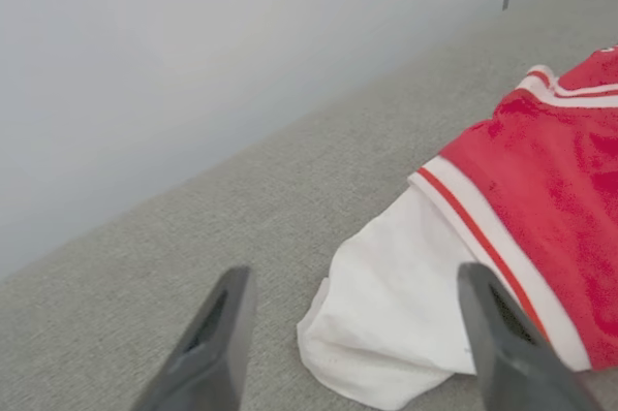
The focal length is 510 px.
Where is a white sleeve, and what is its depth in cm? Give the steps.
Location: (382, 338)
Endpoints: (338, 249), (448, 377)
Size in the image = sqrt((448 - 338)^2 + (377 - 249)^2) = 169 px
True size: about 7.1 cm
Distance from the camera = focal length * true size / size in the image = 510 * 7.1 / 169 = 21.4 cm
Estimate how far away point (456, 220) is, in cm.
21.6
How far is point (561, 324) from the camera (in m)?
0.189
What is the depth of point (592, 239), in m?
0.201
